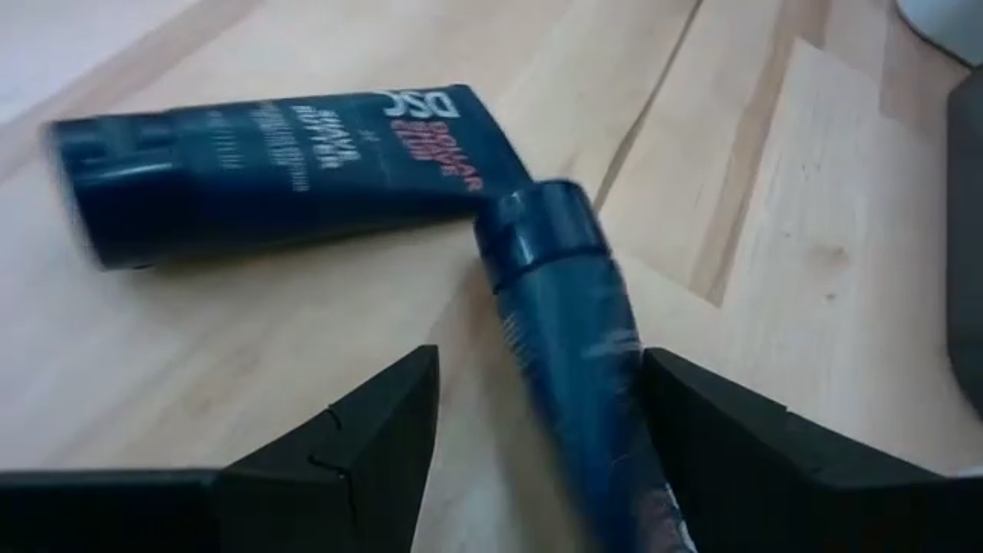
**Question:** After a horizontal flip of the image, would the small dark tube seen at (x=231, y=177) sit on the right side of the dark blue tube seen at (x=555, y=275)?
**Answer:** Yes.

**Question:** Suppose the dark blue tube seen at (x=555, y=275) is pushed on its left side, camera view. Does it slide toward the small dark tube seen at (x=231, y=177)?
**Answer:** No.

